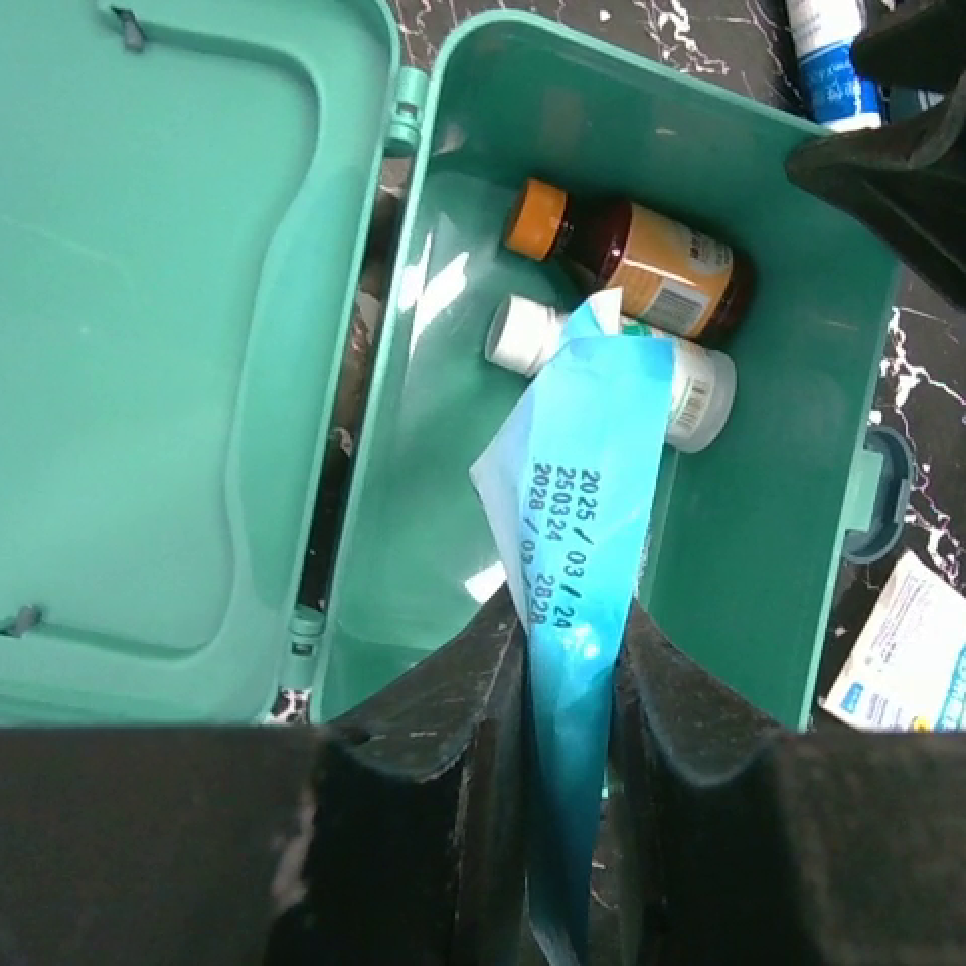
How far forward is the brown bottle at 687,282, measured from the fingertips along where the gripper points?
Around 7.3 inches to go.

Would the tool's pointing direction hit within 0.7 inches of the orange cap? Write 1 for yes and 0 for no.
0

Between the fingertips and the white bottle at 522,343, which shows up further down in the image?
The fingertips are further down in the image.

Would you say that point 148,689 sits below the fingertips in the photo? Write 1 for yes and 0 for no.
1.

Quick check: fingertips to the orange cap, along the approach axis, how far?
The orange cap: 7.7 inches.

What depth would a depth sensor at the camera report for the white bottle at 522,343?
About 12.1 inches from the camera.

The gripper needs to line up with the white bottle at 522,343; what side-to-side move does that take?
Roughly 0.8 inches to the left for the white bottle at 522,343.

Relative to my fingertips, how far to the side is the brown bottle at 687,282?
1.8 inches to the right to line up with the brown bottle at 687,282.

